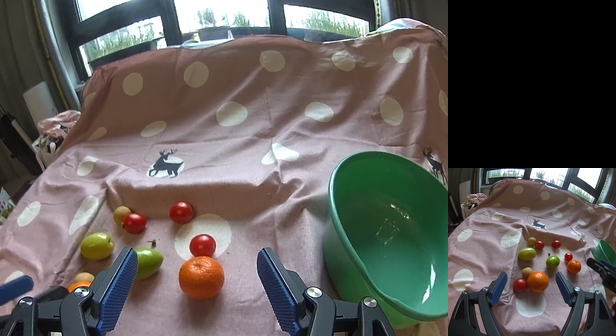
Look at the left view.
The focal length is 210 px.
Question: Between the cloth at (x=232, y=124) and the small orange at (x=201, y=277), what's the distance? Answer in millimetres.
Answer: Estimated: 333 millimetres.

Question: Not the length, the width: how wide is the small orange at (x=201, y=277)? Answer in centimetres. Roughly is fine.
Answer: Probably around 4 centimetres.

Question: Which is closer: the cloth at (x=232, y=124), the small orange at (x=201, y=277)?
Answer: The small orange, it seems.

